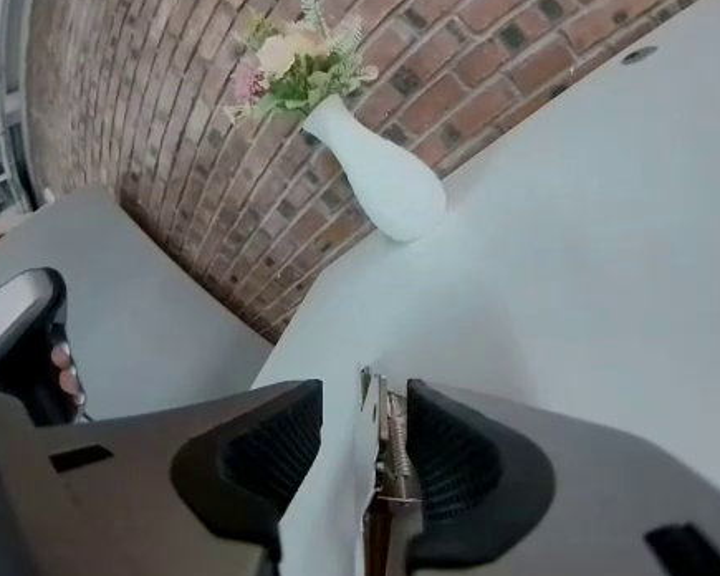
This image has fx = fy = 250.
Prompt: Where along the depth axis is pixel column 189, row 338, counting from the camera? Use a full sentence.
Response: Pixel column 189, row 338 sits 67 centimeters from the camera.

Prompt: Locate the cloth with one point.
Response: The camera can't see the cloth from here.

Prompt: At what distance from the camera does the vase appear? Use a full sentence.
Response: From the lens, the vase is about 29 centimeters away.

